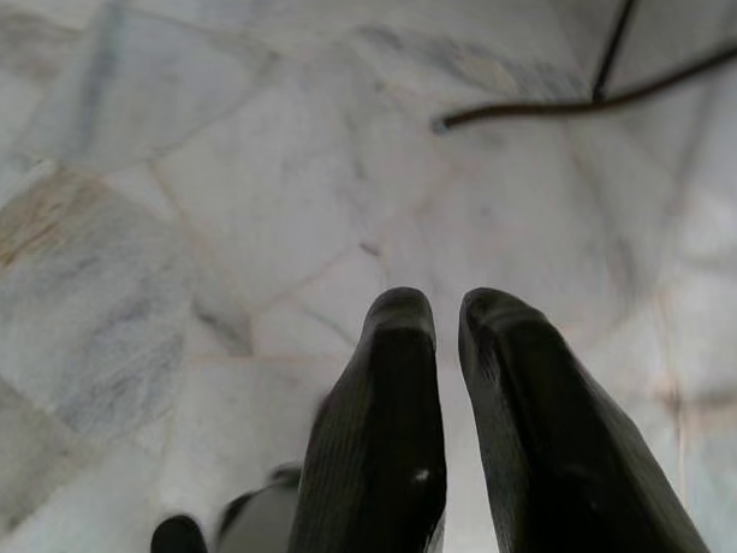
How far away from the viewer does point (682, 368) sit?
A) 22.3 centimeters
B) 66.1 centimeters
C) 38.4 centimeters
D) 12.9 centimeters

B

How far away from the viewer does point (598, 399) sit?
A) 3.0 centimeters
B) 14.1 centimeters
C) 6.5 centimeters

C

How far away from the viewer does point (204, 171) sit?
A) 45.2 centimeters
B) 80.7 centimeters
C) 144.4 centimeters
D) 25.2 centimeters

B

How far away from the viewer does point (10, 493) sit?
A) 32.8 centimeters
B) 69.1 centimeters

B

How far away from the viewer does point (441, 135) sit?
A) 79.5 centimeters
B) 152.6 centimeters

A

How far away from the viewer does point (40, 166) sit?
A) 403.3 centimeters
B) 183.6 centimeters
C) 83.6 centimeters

C

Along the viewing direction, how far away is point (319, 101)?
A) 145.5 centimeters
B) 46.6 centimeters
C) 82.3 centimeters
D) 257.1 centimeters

C

